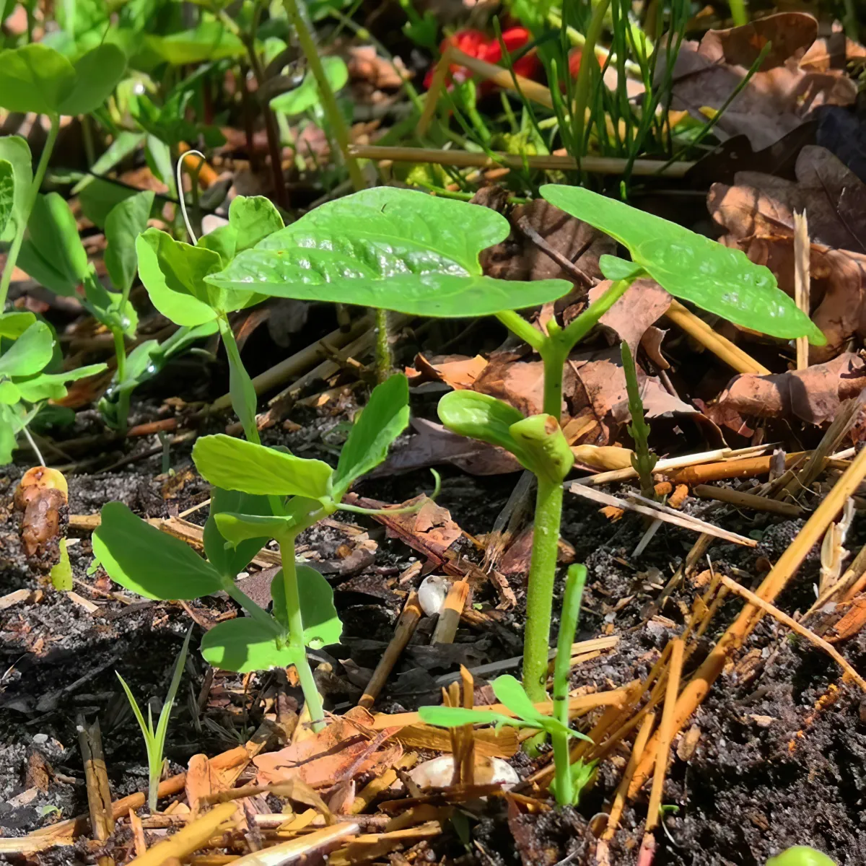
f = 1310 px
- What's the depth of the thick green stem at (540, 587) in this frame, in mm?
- Depth: 267 mm.
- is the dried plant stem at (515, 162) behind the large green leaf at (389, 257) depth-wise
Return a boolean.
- True
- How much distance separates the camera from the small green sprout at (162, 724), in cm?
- Depth: 26.9 cm.
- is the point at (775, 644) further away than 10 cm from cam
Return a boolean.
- True
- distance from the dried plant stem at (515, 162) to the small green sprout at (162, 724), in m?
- About 0.243 m, straight-line.
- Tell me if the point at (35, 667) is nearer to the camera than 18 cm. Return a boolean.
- False
